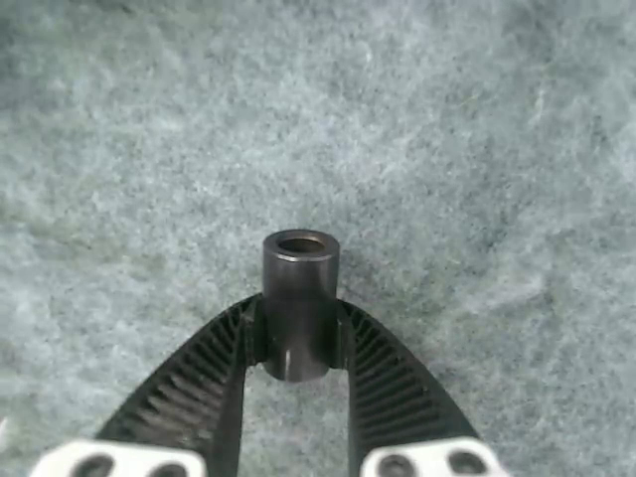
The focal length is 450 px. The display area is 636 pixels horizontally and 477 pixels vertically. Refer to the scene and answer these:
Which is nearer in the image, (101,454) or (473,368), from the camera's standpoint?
(101,454)

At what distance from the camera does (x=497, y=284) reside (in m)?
0.133

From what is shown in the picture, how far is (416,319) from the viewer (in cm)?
13.3

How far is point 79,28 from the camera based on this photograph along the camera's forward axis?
0.116m

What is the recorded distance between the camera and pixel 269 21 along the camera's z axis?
0.119 metres

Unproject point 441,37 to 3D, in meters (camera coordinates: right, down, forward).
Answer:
(0.031, -0.055, 0.123)

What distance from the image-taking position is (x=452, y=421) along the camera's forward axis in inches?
3.32

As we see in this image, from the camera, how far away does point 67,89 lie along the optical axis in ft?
0.388

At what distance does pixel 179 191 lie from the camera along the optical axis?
0.124 m

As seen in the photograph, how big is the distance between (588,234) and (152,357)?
0.133 meters

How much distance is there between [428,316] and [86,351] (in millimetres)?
99

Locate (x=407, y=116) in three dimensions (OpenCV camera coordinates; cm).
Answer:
(2.2, -3.4, 12.5)

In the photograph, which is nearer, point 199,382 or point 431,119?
point 199,382

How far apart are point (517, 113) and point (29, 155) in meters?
0.134

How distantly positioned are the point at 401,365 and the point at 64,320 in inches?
3.72

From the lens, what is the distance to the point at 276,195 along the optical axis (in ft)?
0.414

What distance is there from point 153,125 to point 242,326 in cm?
5.9

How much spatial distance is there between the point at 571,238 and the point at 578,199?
1.2cm

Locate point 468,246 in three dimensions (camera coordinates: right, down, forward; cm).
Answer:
(4.1, 0.2, 13.1)

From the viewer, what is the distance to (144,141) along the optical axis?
12.1cm

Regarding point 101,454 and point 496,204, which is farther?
point 496,204
